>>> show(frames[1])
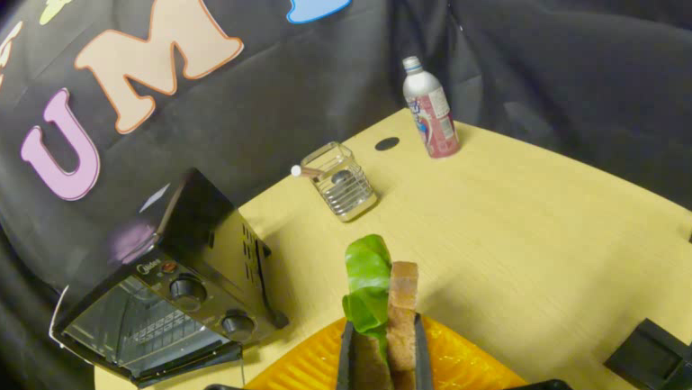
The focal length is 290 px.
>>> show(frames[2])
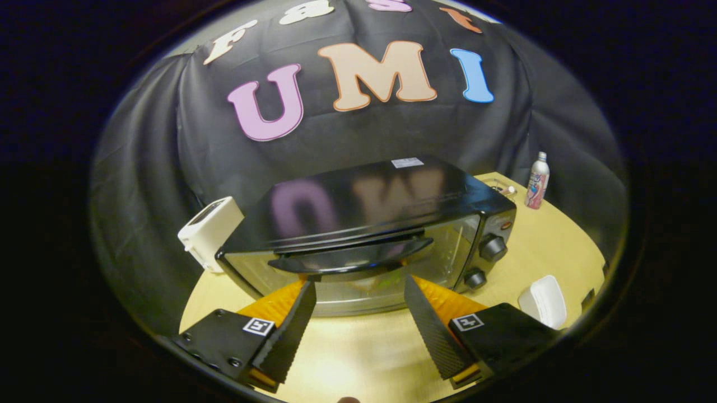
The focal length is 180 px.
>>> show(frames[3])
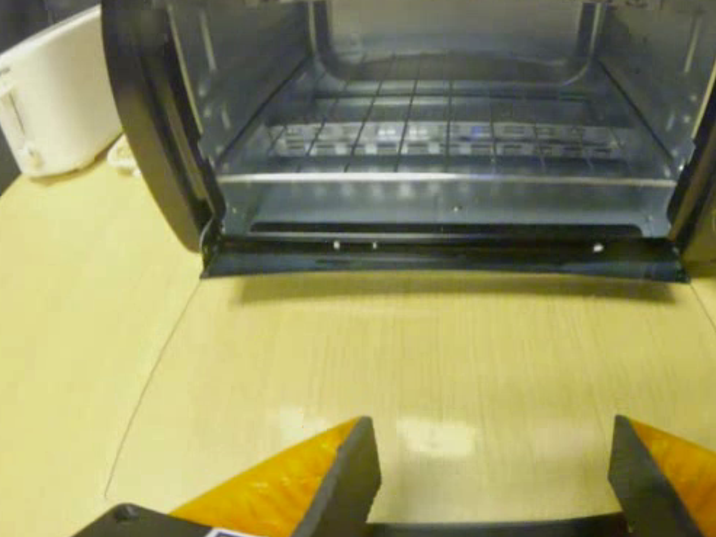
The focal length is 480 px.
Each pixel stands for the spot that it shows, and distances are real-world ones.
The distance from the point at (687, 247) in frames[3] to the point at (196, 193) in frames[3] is 25.9 cm.
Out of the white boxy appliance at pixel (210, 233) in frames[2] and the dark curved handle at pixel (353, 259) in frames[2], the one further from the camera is the white boxy appliance.
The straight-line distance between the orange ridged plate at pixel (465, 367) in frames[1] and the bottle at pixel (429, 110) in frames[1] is 42.2 cm.
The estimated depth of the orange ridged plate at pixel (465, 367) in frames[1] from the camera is 8.0 cm.
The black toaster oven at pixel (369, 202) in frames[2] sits 18.9 cm from the camera.
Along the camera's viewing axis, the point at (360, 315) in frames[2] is 25.1 cm out.
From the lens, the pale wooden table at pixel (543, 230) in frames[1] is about 27.1 cm away.
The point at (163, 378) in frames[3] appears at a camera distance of 23.8 cm.
